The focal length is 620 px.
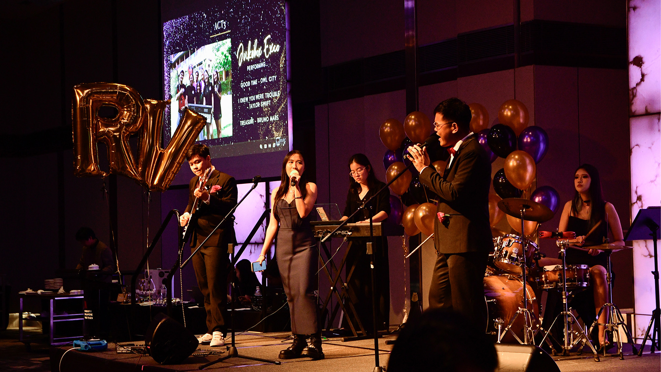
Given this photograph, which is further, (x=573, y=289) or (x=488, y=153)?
(x=488, y=153)

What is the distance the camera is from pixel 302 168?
4371 mm

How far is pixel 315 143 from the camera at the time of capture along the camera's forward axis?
820cm

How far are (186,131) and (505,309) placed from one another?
3.36m

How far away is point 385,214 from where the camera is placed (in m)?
5.46

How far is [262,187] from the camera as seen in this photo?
9187 mm

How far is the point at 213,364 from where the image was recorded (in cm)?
425

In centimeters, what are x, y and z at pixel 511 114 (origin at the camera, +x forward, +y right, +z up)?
(541, 159, 63)

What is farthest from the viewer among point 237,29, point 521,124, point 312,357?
point 237,29

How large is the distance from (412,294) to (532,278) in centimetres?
178

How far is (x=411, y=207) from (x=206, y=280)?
201cm

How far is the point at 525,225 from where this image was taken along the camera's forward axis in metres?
5.14

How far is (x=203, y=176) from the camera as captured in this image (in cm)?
508

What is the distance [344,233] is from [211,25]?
526 cm

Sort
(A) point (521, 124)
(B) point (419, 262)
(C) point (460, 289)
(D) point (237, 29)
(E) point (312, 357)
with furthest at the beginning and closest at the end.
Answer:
(D) point (237, 29), (B) point (419, 262), (A) point (521, 124), (E) point (312, 357), (C) point (460, 289)

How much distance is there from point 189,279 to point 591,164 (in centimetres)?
688

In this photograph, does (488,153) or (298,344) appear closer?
(298,344)

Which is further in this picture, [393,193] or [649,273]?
[393,193]

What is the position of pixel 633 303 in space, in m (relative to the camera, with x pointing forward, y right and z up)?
(6.02, 2.96, -1.15)

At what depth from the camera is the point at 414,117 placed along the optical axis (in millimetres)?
5879

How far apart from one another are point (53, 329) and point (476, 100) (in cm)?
562

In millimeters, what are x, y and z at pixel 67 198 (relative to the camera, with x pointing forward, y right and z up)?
(11547, -4937, -239)

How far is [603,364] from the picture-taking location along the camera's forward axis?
4125mm
